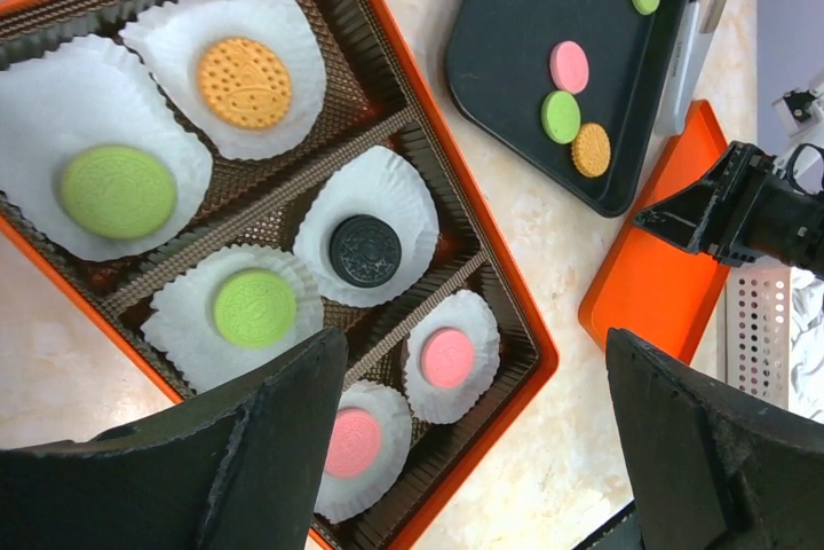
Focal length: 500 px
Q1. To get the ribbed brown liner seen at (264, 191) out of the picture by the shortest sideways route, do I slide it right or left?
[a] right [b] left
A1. [b] left

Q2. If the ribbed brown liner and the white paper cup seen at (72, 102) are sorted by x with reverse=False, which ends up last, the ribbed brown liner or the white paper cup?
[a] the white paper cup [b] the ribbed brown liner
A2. [b] the ribbed brown liner

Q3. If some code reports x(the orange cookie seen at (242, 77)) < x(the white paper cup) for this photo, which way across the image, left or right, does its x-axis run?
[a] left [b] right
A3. [a] left

